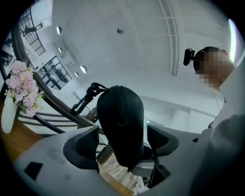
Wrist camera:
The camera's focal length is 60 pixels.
the spot at (79,61) camera depth:
3.62 m
the spot at (122,81) camera distance:
2.36 m
sensor-to-spot at (133,58) distance:
2.12 m
the spot at (136,65) depth:
2.33 m
